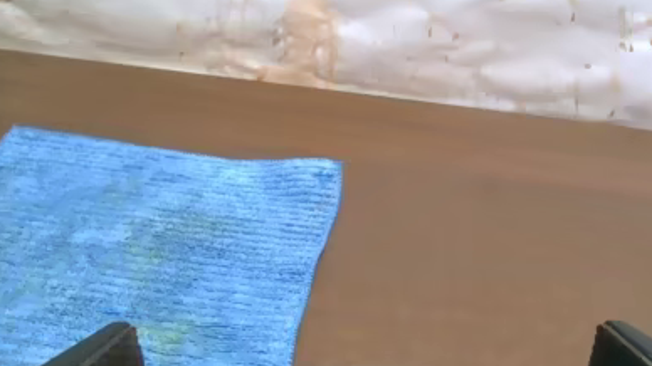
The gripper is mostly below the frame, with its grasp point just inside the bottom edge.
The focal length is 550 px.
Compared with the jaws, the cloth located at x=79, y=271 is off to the left.
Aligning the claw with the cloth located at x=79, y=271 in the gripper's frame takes 184 millimeters to the left and 142 millimeters down.
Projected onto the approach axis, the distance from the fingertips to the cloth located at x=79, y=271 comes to 188 millimeters.
